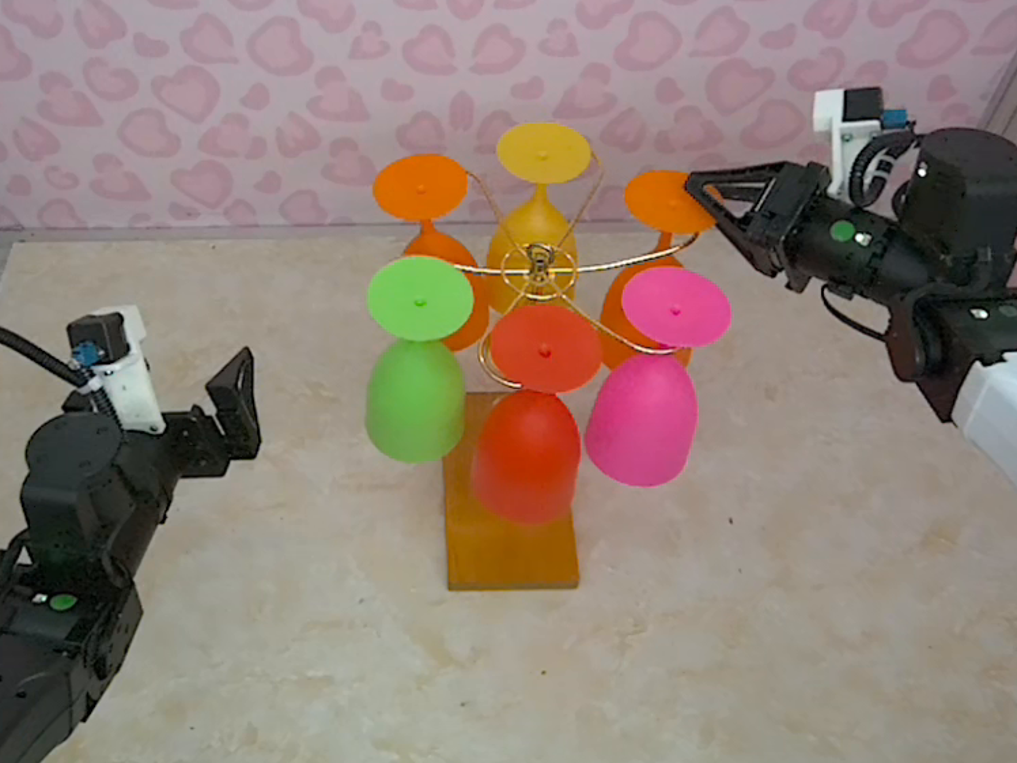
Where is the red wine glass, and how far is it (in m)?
(529, 438), 0.740 m
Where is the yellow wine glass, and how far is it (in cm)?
(533, 260), 75.5 cm
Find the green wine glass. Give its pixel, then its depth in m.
(416, 376), 0.771 m
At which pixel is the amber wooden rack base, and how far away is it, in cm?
(481, 548), 94.1 cm
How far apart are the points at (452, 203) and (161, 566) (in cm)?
45.1
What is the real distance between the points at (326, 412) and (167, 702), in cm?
32.4
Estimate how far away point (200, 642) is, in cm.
91.5
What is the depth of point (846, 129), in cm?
73.3
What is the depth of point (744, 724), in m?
0.863
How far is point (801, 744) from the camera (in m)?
0.851
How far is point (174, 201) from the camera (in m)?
1.227
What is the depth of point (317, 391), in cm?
108.2
